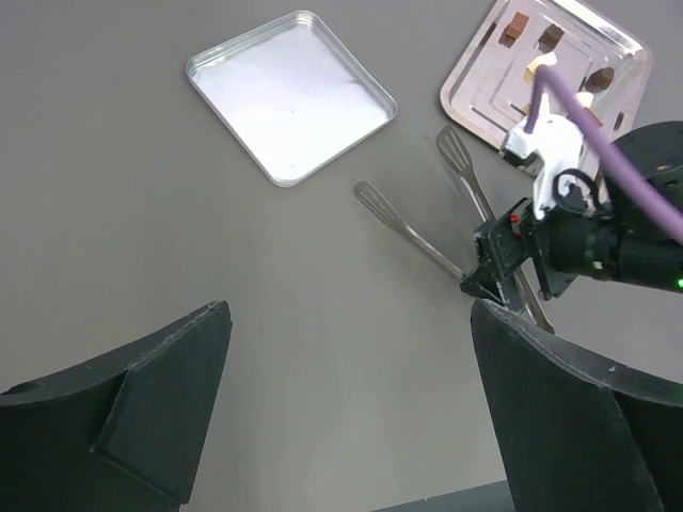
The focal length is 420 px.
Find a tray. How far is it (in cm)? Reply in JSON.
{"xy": [283, 84], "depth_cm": 48.8}
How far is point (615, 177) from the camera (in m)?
0.257
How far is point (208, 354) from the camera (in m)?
0.128
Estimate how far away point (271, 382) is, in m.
0.390
